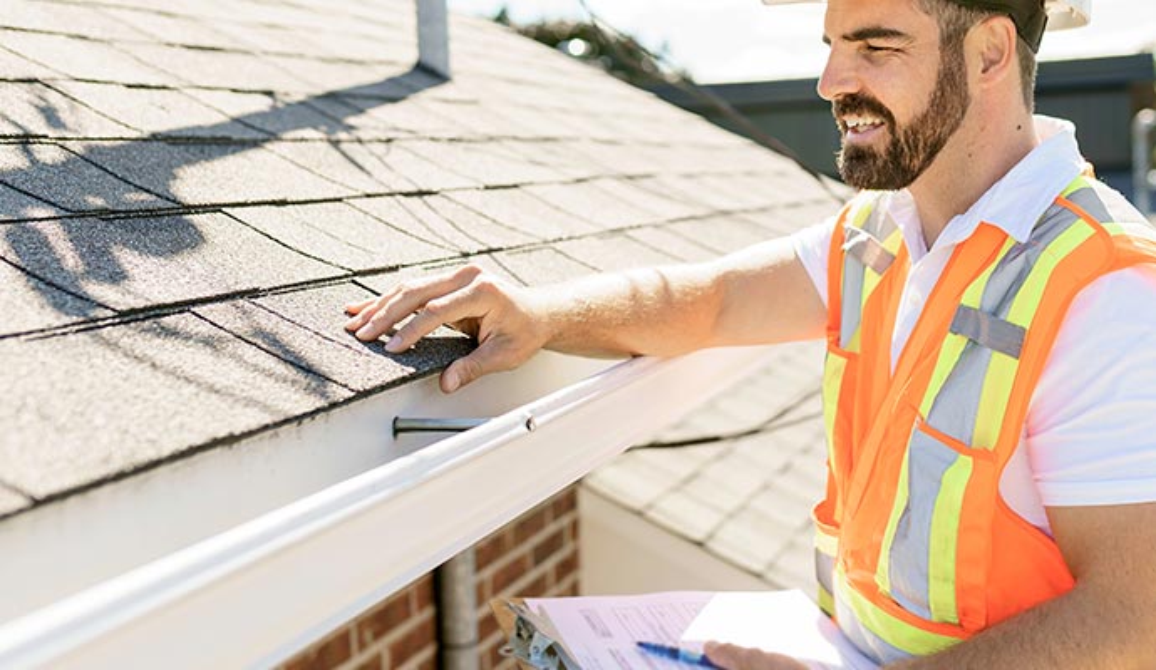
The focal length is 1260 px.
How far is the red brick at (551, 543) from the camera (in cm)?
511.3
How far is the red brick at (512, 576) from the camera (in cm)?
471.1
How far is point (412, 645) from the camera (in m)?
4.102
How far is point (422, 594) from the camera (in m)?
4.164
